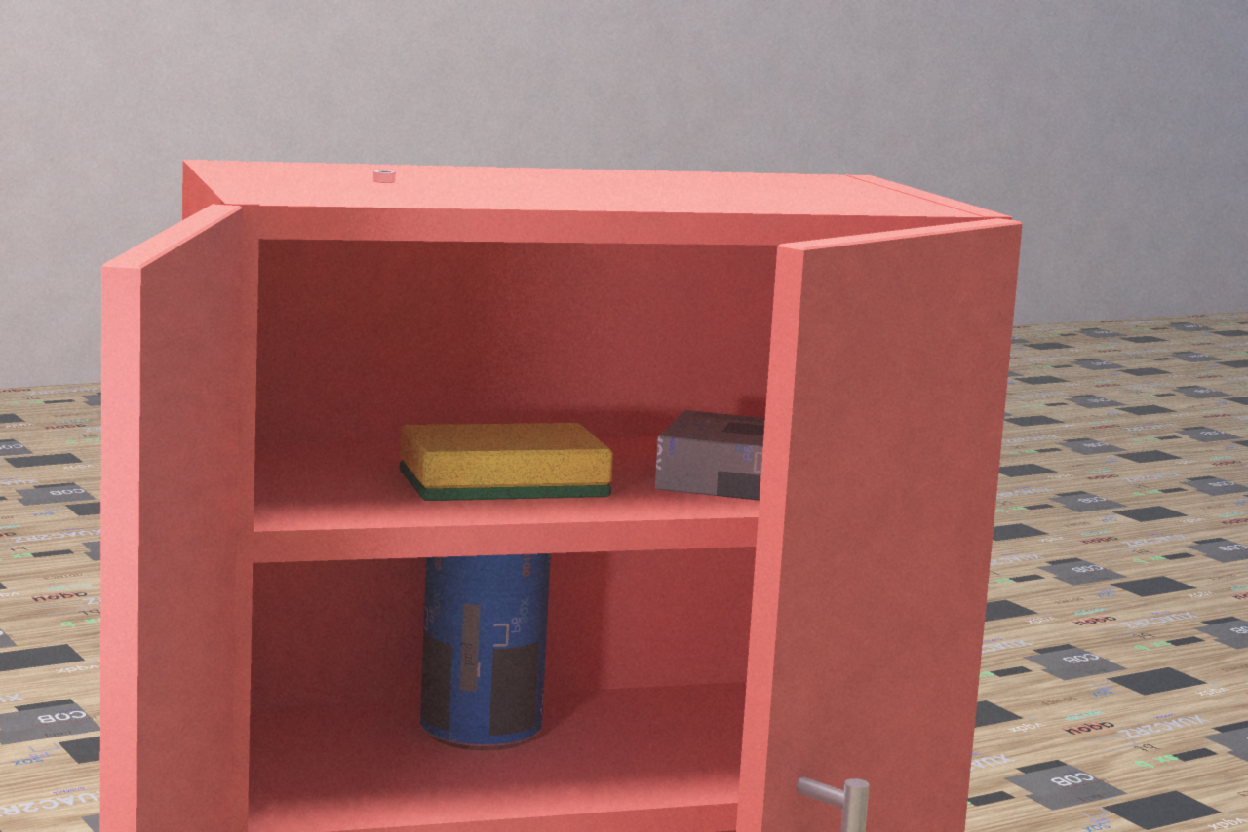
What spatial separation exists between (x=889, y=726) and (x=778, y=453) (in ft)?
0.592

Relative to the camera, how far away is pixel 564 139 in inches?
151.18

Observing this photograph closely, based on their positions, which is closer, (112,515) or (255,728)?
(112,515)

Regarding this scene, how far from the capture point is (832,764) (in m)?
1.016

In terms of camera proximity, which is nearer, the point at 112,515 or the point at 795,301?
the point at 112,515

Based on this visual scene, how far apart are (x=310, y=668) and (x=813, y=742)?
32.8 cm

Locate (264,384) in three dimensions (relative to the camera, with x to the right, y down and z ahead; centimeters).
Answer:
(-19.1, -1.7, 115.6)

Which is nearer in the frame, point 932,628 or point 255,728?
point 932,628

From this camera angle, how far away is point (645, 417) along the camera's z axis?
1.225m

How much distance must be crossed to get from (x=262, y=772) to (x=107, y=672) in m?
0.306

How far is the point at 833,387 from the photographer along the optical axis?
0.959 meters

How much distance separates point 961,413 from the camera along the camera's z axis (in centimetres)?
104.9

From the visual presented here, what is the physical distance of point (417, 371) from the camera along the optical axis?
118.0cm

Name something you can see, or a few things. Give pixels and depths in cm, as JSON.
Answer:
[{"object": "sponge", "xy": [505, 461], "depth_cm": 106.9}, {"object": "can", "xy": [485, 649], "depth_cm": 113.4}]

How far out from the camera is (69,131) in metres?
3.365

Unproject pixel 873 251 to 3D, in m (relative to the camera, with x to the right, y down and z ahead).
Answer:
(0.111, -0.073, 0.964)

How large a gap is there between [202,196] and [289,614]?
0.262 meters

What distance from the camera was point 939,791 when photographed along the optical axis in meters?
1.100
